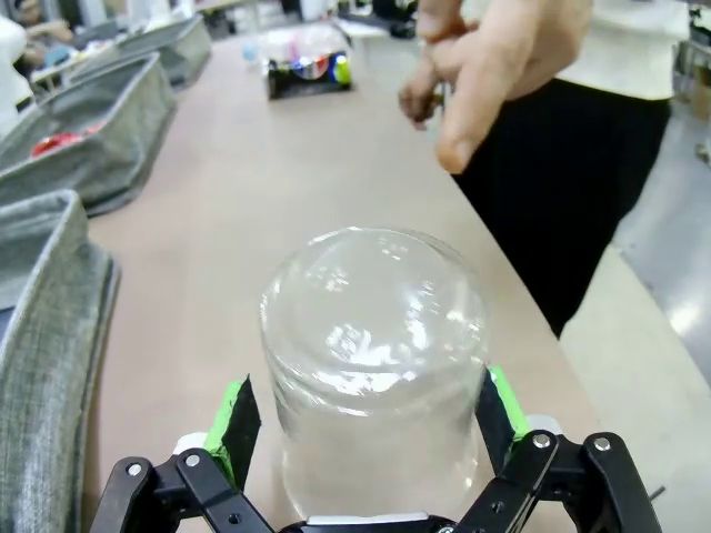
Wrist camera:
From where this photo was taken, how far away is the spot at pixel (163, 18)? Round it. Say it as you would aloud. One hundred seventy-nine centimetres
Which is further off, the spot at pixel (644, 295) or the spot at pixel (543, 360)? The spot at pixel (644, 295)
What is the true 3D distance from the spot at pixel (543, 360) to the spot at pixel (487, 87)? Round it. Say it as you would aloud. Fourteen centimetres
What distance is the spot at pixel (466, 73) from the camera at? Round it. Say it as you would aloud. Fourteen centimetres
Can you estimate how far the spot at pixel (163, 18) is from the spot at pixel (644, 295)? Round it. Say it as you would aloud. Two hundred seventy-five centimetres
